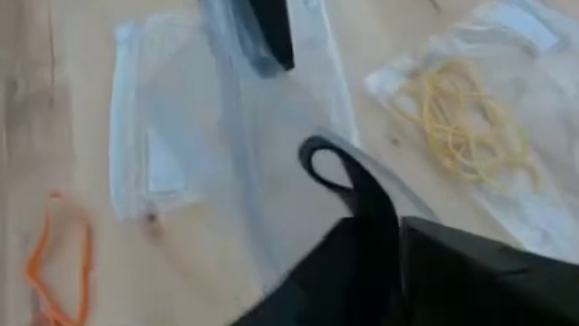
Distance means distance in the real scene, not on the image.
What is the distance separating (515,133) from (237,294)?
0.619 feet

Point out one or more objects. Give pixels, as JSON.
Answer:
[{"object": "empty clear bag", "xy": [162, 132]}]

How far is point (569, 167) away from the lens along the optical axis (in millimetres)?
255

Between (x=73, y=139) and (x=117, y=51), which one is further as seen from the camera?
(x=117, y=51)

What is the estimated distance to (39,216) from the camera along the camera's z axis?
0.288 metres

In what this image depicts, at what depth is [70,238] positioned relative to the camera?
0.278m

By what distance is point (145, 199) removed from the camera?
0.931 ft

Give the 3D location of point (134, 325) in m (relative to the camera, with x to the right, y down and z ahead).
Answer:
(-0.080, 0.085, 0.249)

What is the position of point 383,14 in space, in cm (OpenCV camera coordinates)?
(7.0, -10.9, 33.0)

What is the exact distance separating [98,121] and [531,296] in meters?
0.308

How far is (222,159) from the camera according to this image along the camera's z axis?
0.289 meters

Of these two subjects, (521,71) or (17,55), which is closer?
(521,71)

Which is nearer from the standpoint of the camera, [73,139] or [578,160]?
[578,160]

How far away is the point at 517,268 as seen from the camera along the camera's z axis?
0.062 m

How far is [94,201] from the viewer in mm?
287

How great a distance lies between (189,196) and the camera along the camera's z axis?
11.05 inches

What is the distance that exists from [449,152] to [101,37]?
0.264 metres

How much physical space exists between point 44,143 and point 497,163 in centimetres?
28.6
